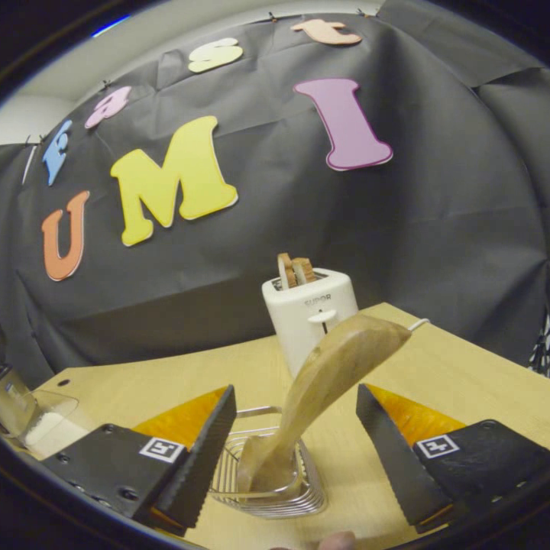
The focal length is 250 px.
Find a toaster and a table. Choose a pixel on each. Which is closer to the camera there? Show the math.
Toaster: at (308, 306), depth ≈ 33.7 cm
Table: at (492, 396), depth ≈ 19.5 cm
Depths: 19.5 < 33.7
Closer to the camera: table
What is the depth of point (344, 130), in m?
0.440
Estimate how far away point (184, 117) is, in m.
0.473
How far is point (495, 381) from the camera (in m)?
0.215
